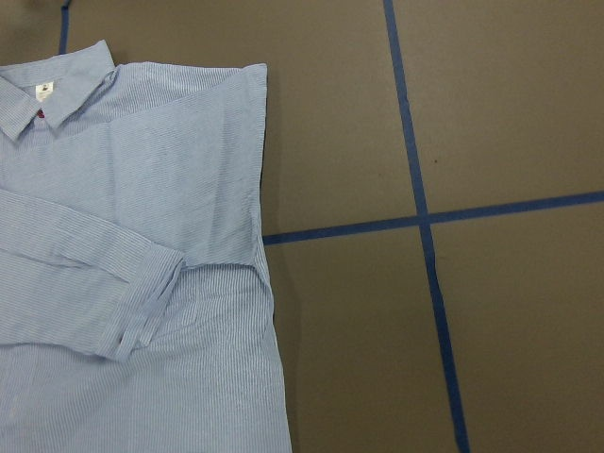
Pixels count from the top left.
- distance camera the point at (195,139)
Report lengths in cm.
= 47.2
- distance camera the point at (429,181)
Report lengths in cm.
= 41.6
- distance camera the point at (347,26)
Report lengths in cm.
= 47.9
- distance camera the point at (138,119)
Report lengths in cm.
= 49.3
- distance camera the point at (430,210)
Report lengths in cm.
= 40.8
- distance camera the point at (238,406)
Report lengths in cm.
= 38.8
